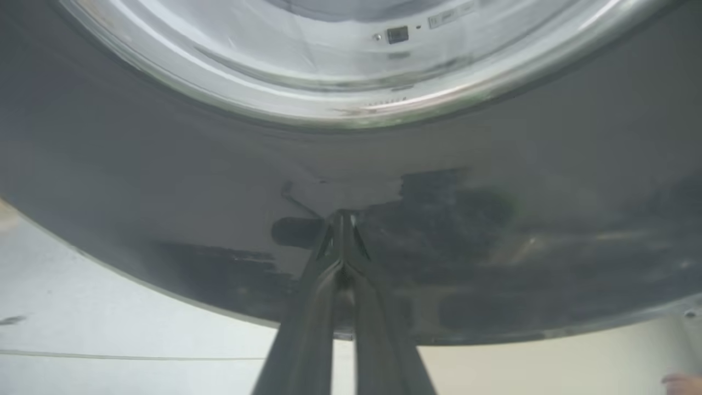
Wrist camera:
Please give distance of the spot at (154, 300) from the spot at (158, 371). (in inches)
They're about 5 inches apart.
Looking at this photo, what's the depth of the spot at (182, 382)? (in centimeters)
Around 53 centimeters.
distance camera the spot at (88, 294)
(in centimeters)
Estimated at 40 centimeters.
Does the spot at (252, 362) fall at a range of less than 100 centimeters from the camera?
yes
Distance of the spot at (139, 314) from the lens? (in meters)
Depth: 0.47 meters.
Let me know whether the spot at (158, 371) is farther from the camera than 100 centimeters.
no
